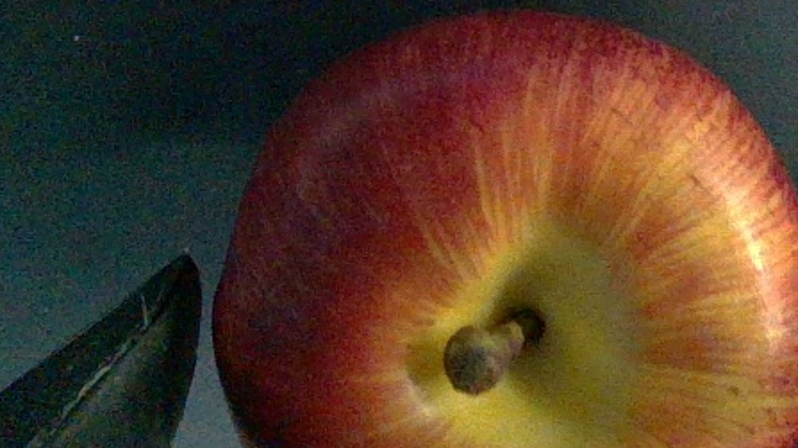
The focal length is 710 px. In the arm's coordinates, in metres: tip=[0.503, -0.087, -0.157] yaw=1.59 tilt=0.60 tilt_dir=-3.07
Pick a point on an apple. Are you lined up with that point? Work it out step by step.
Apple: pixel (400, 209)
Going straight down, the gripper lands at: (489, 287)
Gap right in the image ≈ -0.010 m
Gap up in the image ≈ 0.012 m
Image right, in the arm's axes = (cos(yaw), sin(yaw)) = (cos(1.59), sin(1.59)) = (-0.019, 1.000)
Image up, in the arm's axes = (-sin(yaw), cos(yaw)) = (-1.000, -0.019)
Move = gap right · image right + gap up · image up = -0.010 · (-0.019, 1.000) + 0.012 · (-1.000, -0.019) = (-0.012, -0.010) m
New position = tip + move = (0.503, -0.087) + (-0.012, -0.010) = (0.491, -0.097) m
Length of the move = √((-0.012)² + (-0.010)²) = 0.016 m
Lined up (within 0.02 m)? 0.016 < 0.02, so yes
